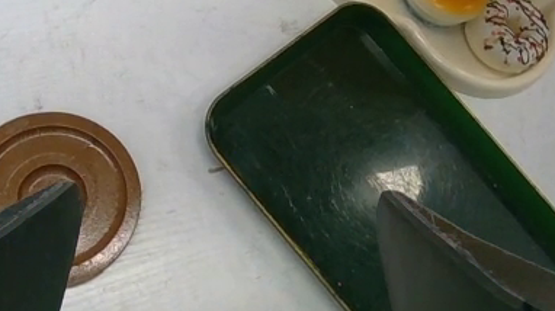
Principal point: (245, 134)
(1) From the gripper's fingertips, what is the position of the white sprinkled donut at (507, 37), in inches? Axes: x right, y up, z backward.
Solution: (8.4, 3.7, -11.9)
